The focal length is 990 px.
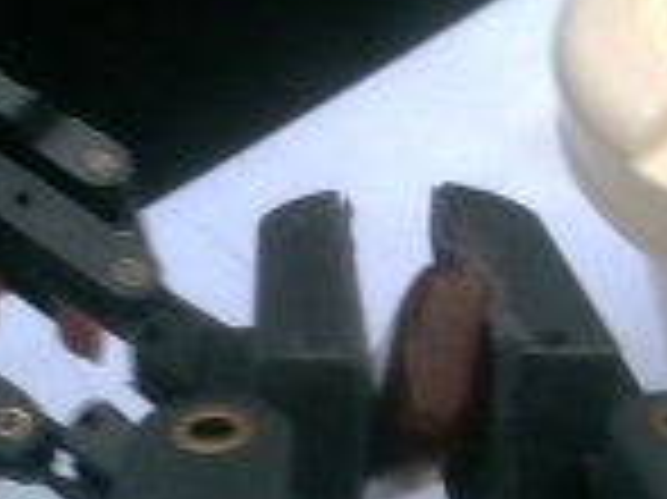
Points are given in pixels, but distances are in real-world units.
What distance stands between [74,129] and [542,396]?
0.12 meters

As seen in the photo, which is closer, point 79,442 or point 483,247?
point 483,247

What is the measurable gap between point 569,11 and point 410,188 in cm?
26.0

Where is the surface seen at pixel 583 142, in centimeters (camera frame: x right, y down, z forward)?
(4.8, -2.1, 19.3)

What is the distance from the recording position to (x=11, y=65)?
113.9cm

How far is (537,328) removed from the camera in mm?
78

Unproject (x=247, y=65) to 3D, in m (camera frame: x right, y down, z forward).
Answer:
(-0.116, -0.246, 1.310)

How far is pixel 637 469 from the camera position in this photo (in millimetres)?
67

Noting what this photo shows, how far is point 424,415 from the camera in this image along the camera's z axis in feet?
0.28

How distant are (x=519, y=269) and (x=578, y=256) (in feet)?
1.05

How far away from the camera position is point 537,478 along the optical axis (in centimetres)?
7.7

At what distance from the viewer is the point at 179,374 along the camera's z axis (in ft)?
0.52

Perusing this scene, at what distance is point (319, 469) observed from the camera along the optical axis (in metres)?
0.08

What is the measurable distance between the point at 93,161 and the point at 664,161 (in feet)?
0.33

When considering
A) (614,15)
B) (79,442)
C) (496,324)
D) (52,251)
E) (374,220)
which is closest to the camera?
(496,324)

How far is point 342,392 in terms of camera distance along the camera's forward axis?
0.08 metres

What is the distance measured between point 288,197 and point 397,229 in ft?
0.26

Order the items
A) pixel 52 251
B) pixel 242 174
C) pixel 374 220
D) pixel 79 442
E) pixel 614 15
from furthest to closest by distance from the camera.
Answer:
pixel 242 174, pixel 374 220, pixel 614 15, pixel 52 251, pixel 79 442

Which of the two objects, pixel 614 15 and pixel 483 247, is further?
pixel 614 15

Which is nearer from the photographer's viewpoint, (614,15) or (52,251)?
(52,251)

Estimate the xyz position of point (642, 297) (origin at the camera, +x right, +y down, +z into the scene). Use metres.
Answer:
(0.113, 0.017, 0.367)

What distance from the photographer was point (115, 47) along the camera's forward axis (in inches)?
47.13
